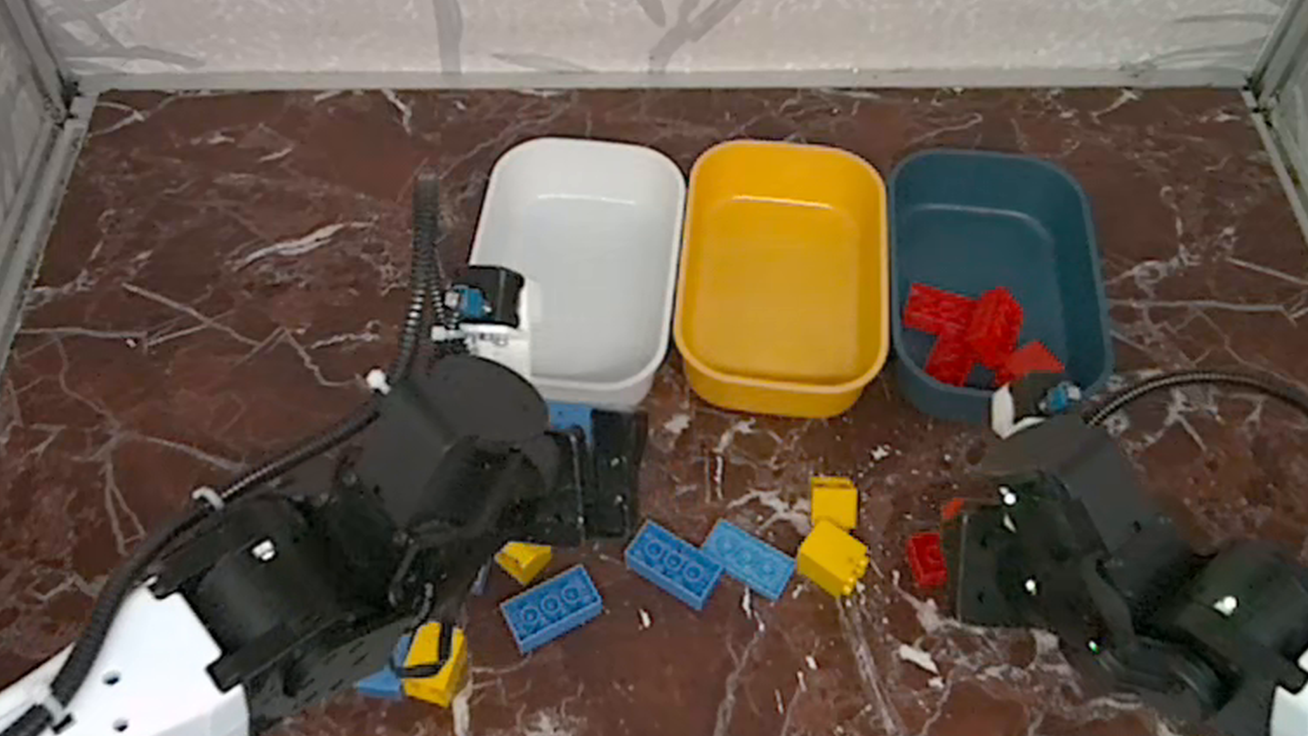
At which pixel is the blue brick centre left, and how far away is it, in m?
(667, 559), 0.907 m
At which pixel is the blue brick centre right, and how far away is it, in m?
(732, 549), 0.930 m
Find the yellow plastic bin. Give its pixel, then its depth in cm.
(784, 252), 108.5 cm
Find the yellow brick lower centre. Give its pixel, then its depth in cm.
(831, 552), 90.3 cm
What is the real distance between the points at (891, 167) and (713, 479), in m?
0.306
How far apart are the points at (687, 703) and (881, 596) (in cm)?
15.9
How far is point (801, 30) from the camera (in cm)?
123.1
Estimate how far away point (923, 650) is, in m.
0.885
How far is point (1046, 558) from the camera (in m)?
0.641
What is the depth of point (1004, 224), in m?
1.116
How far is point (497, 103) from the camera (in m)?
1.220
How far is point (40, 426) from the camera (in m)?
1.003
